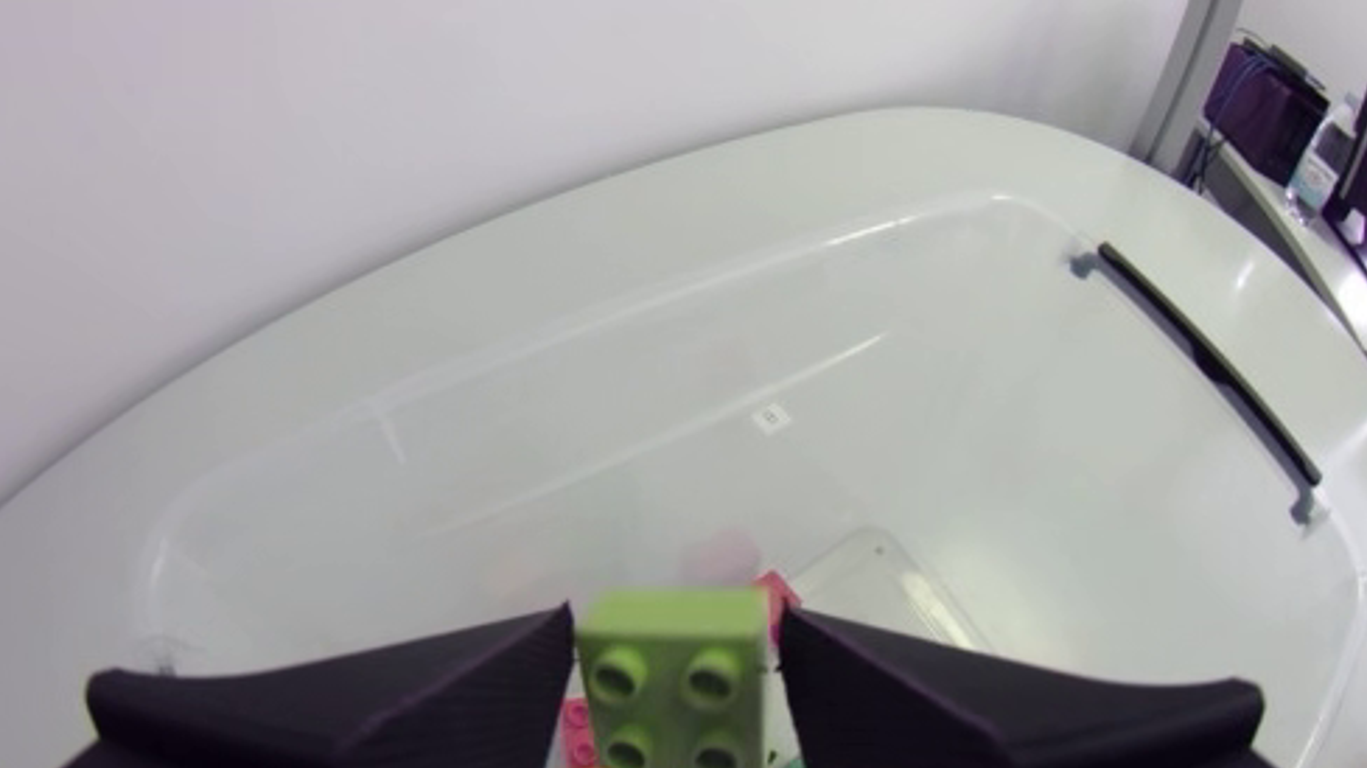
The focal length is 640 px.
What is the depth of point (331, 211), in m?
0.375
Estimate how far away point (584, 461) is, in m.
0.160
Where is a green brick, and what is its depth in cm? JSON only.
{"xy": [673, 654], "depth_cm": 9.7}
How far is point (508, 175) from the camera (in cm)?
44.7
